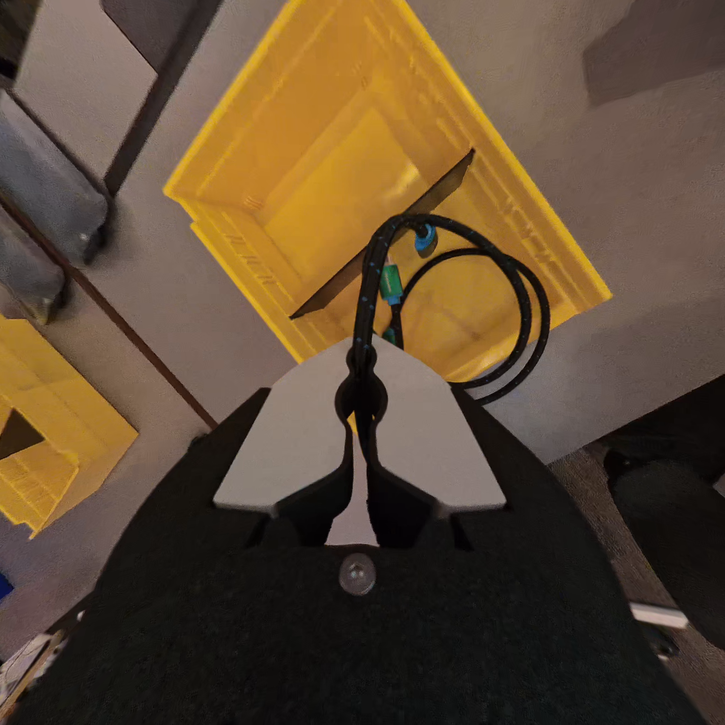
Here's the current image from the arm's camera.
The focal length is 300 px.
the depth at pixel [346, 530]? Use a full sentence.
Seen from the camera, pixel [346, 530] lies at a depth of 0.435 m.
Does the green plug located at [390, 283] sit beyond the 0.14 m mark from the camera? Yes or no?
Yes
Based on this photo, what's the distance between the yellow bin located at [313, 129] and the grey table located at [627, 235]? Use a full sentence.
The real-world distance between the yellow bin located at [313, 129] and the grey table located at [627, 235] is approximately 0.303 m.
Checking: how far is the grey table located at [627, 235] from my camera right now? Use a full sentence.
The distance between the lens and the grey table located at [627, 235] is 0.268 m.
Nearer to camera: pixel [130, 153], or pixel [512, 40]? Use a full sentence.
The nearer to the camera, of pixel [130, 153] and pixel [512, 40], is pixel [512, 40].
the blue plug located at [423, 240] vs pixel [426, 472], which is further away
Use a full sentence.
Given the blue plug located at [423, 240] and pixel [426, 472], the farther one from the lens is the blue plug located at [423, 240].
